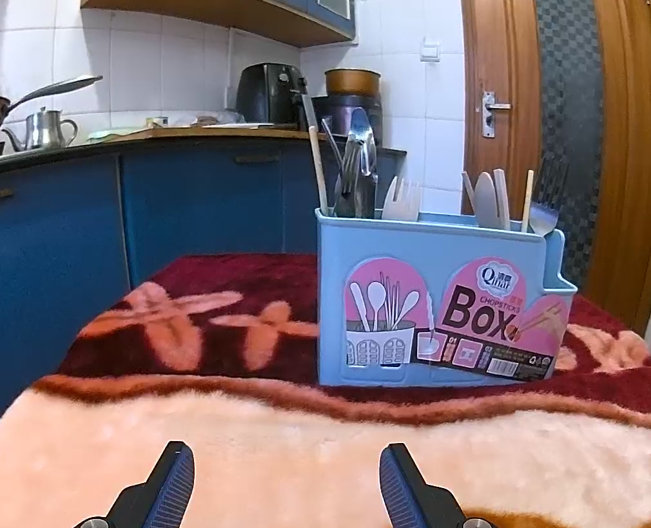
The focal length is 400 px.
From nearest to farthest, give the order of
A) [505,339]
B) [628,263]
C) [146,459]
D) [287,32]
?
1. [146,459]
2. [505,339]
3. [628,263]
4. [287,32]

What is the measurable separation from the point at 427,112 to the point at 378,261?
4.989 ft

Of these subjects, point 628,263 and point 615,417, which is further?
point 628,263

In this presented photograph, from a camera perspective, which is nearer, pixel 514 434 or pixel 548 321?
pixel 514 434

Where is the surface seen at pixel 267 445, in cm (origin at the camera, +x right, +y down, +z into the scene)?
(-2.9, 9.1, 18.5)

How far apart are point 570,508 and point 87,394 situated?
29.4 cm

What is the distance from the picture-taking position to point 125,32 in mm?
1033

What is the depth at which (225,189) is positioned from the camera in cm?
88.3

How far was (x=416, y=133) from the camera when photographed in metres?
1.599

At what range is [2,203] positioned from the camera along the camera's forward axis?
465 mm

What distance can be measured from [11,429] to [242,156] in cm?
81.0

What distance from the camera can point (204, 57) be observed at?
1.324m

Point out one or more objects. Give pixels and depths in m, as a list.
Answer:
- blanket-covered table [235,473]: 0.165 m
- wooden door [556,98]: 1.209 m

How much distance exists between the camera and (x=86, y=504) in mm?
133

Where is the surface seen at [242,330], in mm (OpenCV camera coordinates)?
(-68, 54, 320)

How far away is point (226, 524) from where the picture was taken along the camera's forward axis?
13.6cm

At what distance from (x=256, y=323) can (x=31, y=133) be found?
3.092ft

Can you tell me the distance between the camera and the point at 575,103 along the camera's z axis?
3.872 ft
